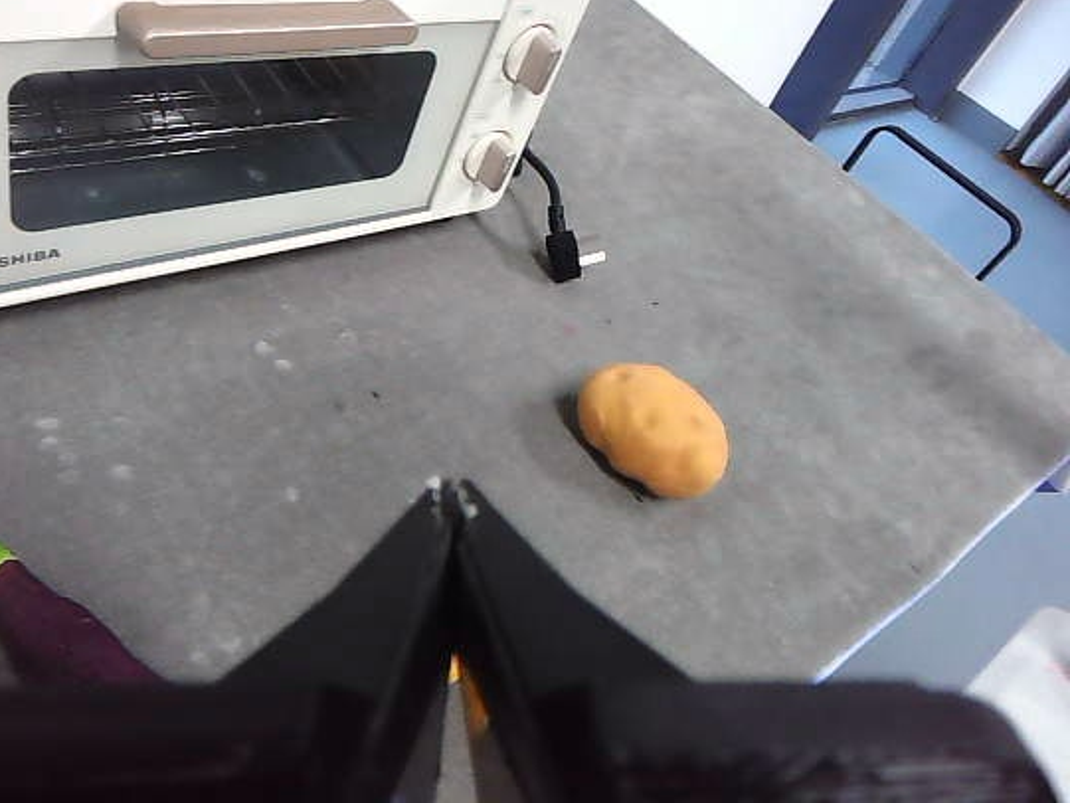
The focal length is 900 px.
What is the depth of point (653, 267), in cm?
69.1
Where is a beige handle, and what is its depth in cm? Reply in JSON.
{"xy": [275, 26], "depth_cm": 38.4}
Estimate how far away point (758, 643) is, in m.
0.480
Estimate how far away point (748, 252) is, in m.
0.749
